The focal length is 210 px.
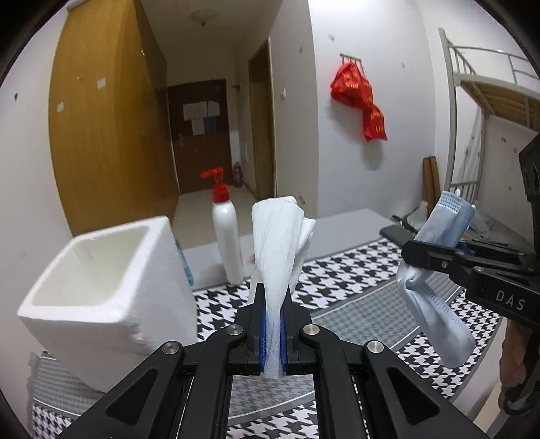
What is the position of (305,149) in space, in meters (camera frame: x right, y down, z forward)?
(0.248, -0.617, 1.407)

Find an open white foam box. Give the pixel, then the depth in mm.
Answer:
(101,284), 226 mm

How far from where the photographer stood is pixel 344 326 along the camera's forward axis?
26.5 centimetres

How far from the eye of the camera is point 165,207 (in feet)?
7.136

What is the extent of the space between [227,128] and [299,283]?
3598mm

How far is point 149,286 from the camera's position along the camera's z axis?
0.144m

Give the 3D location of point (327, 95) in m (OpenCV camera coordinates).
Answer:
(0.365, -0.900, 1.087)

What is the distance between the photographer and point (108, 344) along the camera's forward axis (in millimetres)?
105

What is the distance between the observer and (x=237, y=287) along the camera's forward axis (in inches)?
13.89

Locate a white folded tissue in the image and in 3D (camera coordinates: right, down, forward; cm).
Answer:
[277, 243], at (0.3, 0.5, 12.1)

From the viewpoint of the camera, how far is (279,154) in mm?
1881

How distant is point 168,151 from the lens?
8.903 ft

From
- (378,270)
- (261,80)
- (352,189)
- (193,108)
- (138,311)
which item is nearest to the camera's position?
(138,311)

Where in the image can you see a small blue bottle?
[186, 270]

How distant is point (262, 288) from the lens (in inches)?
4.17

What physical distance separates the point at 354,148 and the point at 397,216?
2.567 ft

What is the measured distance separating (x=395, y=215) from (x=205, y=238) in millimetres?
1870

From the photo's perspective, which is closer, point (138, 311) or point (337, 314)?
point (138, 311)

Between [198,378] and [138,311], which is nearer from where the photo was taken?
[198,378]

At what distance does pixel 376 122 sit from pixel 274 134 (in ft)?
3.298
